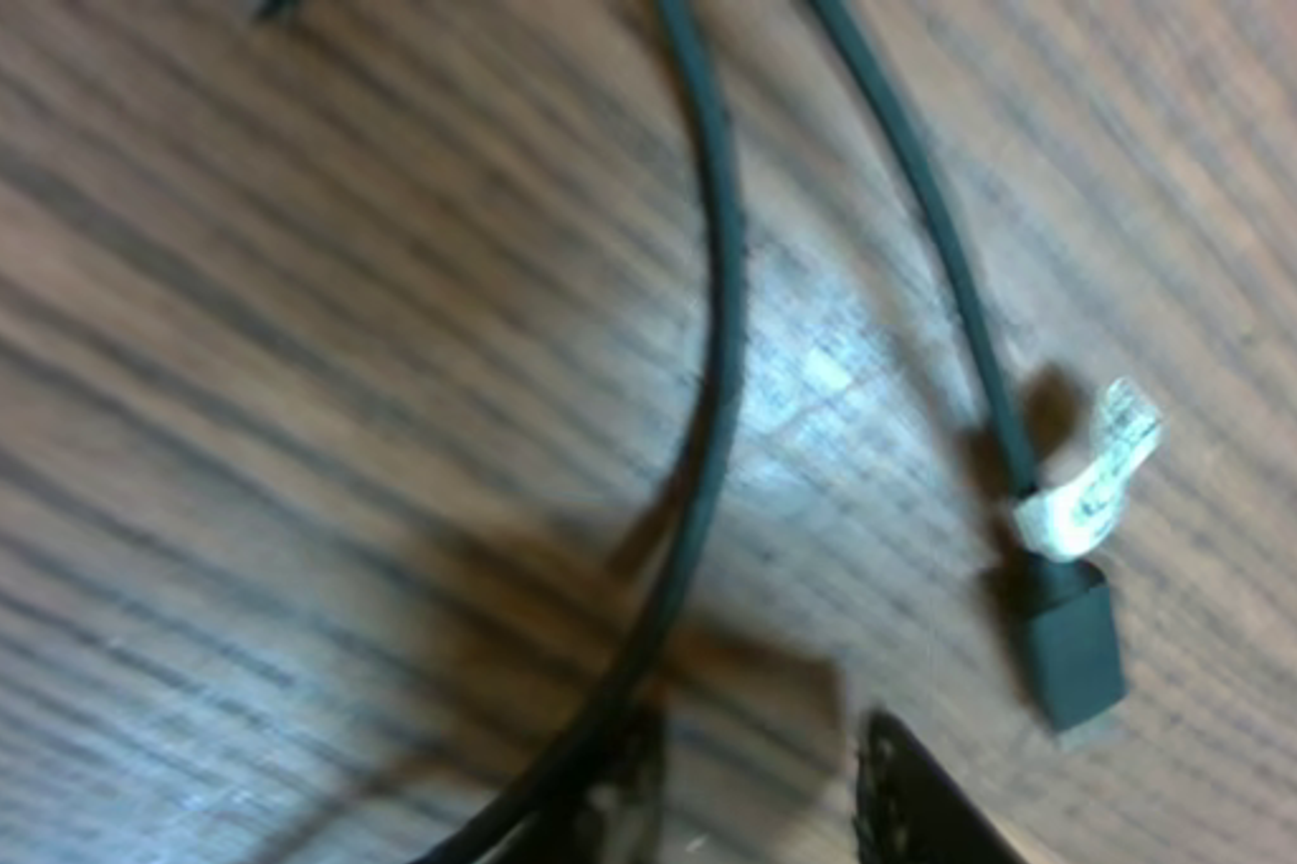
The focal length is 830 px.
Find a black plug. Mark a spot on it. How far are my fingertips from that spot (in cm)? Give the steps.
Where the fingertips would meet: pixel (759, 749), depth ≈ 9.5 cm
Black plug: pixel (1065, 637), depth ≈ 10.0 cm
Ahead = object depth - fingertip depth = 10.0 - 9.5 = 0.5 cm
Right of the fingertips ≈ 3.7 cm
Down from the fingertips ≈ -1.2 cm
Total distance = sqrt(ahead^2 + right^2 + down^2) = sqrt(0.5^2 + 3.7^2 + (-1.2)^2) = 3.9 cm
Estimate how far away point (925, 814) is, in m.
0.067
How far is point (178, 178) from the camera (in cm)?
7.4
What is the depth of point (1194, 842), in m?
0.121
